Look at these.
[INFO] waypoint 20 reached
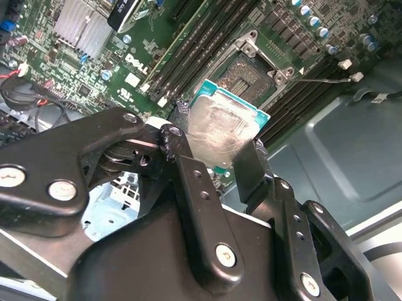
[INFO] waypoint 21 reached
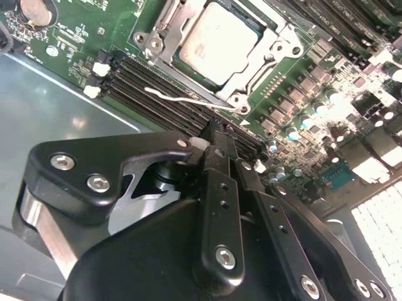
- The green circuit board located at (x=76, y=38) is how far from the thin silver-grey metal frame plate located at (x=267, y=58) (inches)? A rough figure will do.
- 5 inches
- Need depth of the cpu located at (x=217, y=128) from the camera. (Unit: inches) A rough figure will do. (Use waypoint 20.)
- 6 inches
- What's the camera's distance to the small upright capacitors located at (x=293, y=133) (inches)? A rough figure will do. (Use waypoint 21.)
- 8 inches
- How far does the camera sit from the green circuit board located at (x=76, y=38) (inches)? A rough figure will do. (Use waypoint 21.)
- 7 inches
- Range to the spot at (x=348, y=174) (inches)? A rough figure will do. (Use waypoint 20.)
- 9 inches
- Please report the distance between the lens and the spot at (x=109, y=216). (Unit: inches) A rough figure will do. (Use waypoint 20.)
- 11 inches
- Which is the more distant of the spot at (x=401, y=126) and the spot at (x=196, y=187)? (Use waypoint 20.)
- The spot at (x=401, y=126)
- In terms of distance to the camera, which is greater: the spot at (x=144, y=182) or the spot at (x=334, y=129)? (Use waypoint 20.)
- The spot at (x=334, y=129)
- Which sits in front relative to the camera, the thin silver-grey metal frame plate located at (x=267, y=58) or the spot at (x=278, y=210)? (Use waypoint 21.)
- The spot at (x=278, y=210)
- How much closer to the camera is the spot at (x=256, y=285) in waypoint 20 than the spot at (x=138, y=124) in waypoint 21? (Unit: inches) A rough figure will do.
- 6 inches
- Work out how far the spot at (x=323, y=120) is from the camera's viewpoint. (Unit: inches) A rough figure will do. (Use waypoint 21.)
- 8 inches
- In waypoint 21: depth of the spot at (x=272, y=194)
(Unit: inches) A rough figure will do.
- 4 inches
